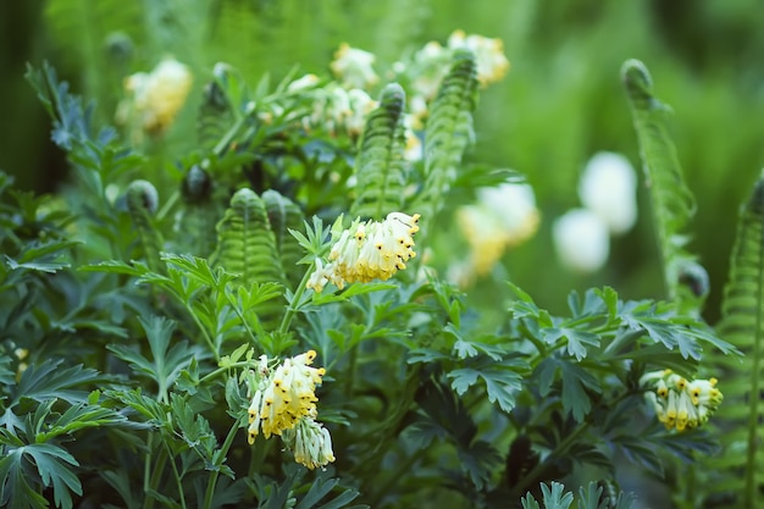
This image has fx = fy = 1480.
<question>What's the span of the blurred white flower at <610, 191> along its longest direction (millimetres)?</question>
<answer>70 millimetres</answer>
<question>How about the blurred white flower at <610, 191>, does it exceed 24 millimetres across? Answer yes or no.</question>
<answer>yes</answer>
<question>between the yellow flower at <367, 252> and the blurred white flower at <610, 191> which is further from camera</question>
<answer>the blurred white flower</answer>
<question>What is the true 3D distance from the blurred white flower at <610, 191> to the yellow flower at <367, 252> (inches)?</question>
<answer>23.4 inches</answer>
